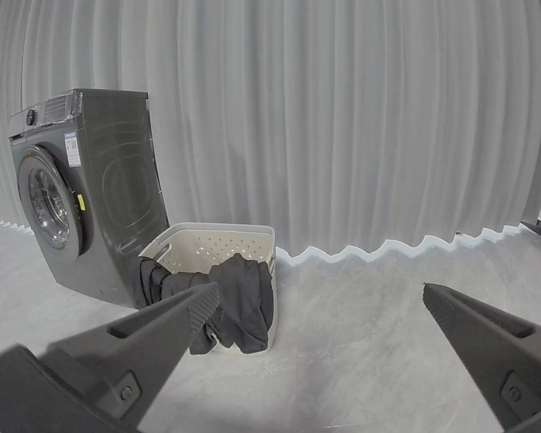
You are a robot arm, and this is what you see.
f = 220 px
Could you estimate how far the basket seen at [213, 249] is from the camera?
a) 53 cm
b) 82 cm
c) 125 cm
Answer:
b
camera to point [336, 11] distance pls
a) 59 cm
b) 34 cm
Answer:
a
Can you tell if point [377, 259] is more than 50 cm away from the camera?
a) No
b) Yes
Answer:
b
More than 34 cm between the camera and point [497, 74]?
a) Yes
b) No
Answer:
a
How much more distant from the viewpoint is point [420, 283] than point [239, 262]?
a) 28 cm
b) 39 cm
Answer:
a
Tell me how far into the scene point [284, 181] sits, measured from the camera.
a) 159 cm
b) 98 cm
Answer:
b
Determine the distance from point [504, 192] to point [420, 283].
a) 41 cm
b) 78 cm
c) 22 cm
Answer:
b
